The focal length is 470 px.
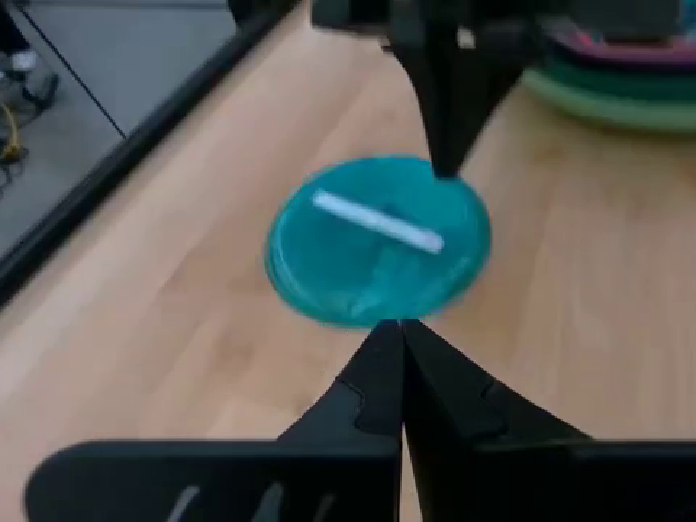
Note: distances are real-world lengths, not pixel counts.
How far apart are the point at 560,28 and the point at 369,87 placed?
0.265 metres

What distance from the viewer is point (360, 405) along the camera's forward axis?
0.065 m

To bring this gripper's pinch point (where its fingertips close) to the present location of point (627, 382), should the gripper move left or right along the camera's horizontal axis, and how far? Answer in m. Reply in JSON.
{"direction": "right", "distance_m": 0.130}

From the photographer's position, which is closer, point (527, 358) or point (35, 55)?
point (527, 358)

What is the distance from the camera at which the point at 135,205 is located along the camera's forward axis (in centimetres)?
39.4

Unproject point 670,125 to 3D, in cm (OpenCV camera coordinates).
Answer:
(21.2, -8.9, 30.4)

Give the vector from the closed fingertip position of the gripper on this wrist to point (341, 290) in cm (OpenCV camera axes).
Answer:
(-1.5, -0.2, 18.3)

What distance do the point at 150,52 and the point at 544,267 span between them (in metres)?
2.947

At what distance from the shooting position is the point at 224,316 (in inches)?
11.97

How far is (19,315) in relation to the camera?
338 millimetres

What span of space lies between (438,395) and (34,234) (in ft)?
1.309

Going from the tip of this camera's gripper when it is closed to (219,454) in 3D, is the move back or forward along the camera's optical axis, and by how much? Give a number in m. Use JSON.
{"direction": "back", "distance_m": 0.075}

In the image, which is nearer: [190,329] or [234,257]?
[190,329]

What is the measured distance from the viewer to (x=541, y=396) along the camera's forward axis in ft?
0.775

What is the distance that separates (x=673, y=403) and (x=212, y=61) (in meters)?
0.498

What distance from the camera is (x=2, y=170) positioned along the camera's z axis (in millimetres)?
2194

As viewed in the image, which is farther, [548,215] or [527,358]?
[548,215]

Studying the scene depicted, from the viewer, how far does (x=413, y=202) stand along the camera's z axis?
0.328 meters

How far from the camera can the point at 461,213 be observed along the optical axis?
312mm

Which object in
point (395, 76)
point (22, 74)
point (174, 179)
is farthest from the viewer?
point (22, 74)

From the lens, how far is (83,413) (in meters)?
0.278

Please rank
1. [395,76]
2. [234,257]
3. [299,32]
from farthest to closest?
[299,32], [395,76], [234,257]

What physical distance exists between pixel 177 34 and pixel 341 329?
3.015m

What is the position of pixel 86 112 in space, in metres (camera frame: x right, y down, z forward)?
(-1.338, -0.760, 2.401)

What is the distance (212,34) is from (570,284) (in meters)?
2.889

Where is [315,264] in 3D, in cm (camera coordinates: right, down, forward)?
(-2.1, 0.2, 30.7)

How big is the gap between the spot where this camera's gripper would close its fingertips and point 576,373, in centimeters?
17.3
